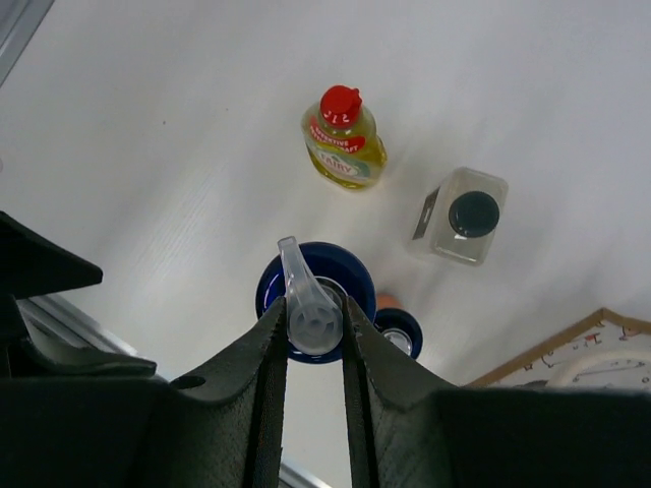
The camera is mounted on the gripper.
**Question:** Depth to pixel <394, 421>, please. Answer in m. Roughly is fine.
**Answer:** 0.05 m

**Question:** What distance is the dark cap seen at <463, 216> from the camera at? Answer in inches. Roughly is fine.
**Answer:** 12 in

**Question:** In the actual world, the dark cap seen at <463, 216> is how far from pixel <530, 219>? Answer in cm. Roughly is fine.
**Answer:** 22 cm

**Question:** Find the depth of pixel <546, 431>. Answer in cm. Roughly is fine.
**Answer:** 3 cm

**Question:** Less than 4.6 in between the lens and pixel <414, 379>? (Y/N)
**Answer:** Y

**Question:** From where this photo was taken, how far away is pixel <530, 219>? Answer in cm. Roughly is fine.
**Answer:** 47 cm

